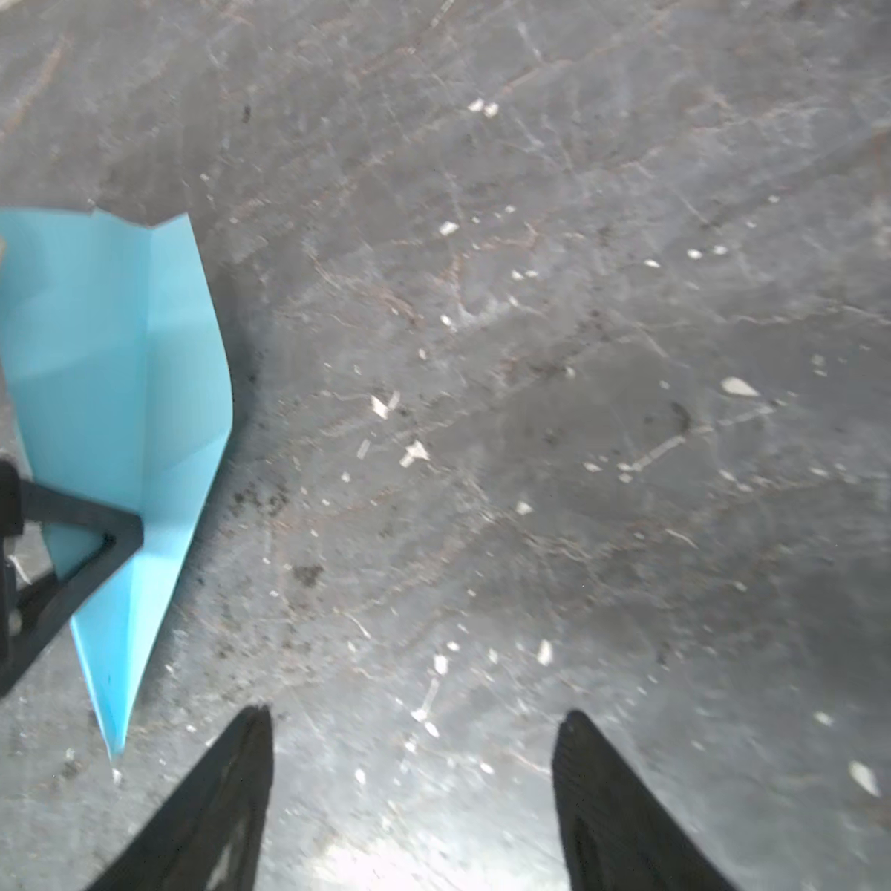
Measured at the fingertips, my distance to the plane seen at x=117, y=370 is 0.178 metres.
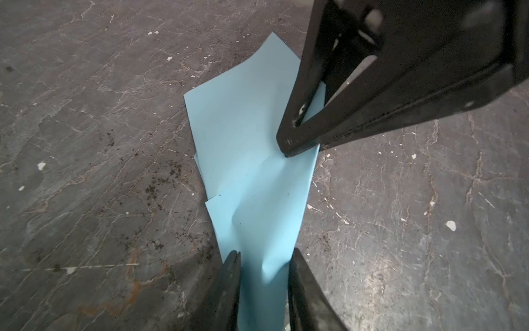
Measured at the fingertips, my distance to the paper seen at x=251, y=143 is 0.076 metres.
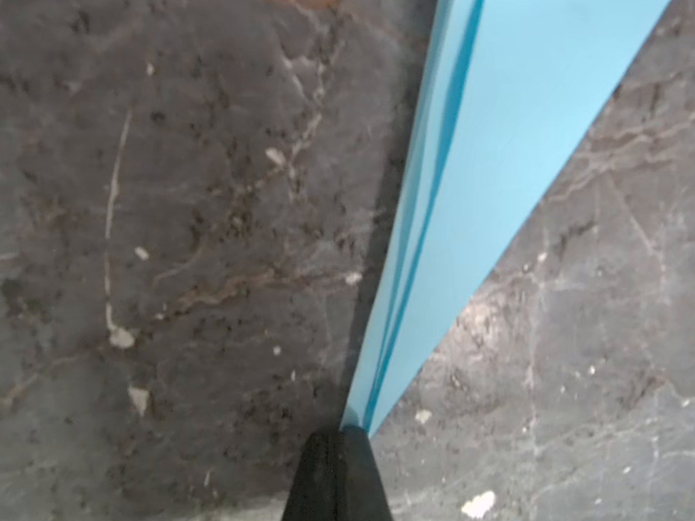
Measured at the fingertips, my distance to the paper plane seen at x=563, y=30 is 0.086 metres.
